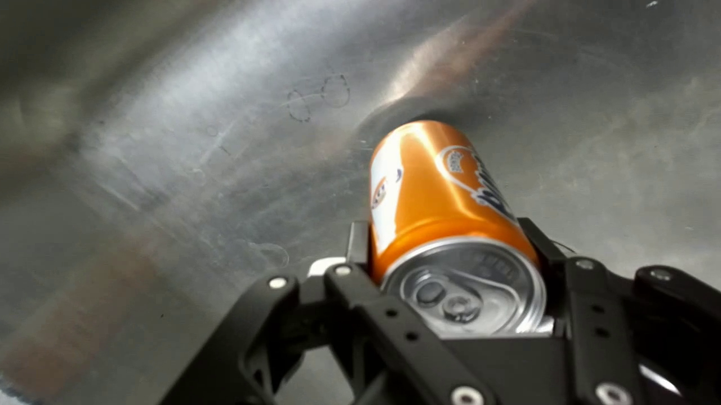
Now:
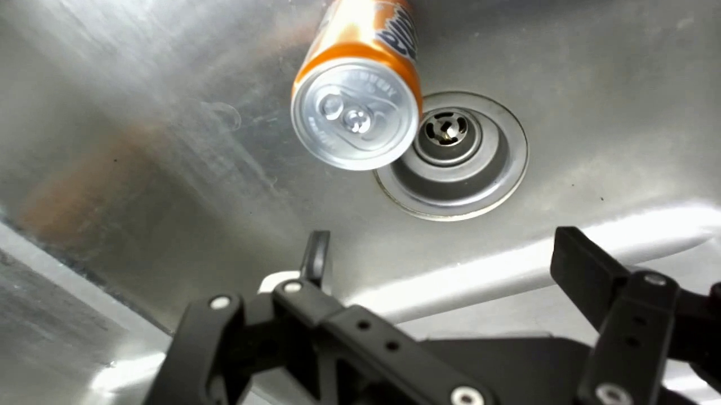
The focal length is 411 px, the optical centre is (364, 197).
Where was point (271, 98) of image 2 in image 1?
[322, 239]
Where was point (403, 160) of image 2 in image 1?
hidden
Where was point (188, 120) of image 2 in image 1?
[234, 259]
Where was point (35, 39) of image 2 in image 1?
[89, 196]
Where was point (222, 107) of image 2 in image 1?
[270, 247]
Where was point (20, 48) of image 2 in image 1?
[74, 209]
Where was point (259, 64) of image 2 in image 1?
[312, 209]
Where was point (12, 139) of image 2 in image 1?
[61, 316]
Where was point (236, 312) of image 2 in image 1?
on the gripper
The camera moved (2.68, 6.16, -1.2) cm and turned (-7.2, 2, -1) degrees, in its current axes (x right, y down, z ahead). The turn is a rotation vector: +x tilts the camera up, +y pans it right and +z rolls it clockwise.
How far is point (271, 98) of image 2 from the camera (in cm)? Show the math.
Match in image 1: (322, 239)
Lens distortion: small
With the camera's turn undone = (322, 239) rotated by (7.2, -2, 1) degrees = (307, 186)
Disparity in y = 186 - 98 = 88 px
Pixels from centre = 186 - 197 = -11 px
Depth = (focal length · move down - pixels from centre · move ahead) / disparity = (411 · 6.16 - (-11) · (-1.2)) / 88 = (2531.76 - 13.2) / 88 = 2518.56 / 88 = 28.6 cm
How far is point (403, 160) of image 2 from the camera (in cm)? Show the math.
Match in image 1: hidden, so can't triangulate
Depth ≈ 33.6 cm
